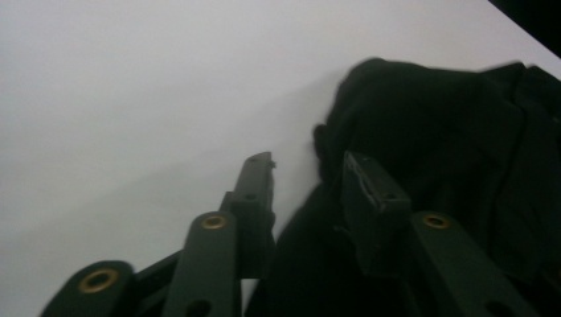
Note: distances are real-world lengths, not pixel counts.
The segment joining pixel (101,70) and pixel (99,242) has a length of 9 centimetres.
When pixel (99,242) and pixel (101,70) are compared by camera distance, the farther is pixel (101,70).
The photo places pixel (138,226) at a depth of 12 centimetres.
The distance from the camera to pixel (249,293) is 10 centimetres.
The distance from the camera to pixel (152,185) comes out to 13 centimetres.
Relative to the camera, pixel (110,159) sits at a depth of 13 centimetres.
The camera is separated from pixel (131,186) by 13 centimetres.
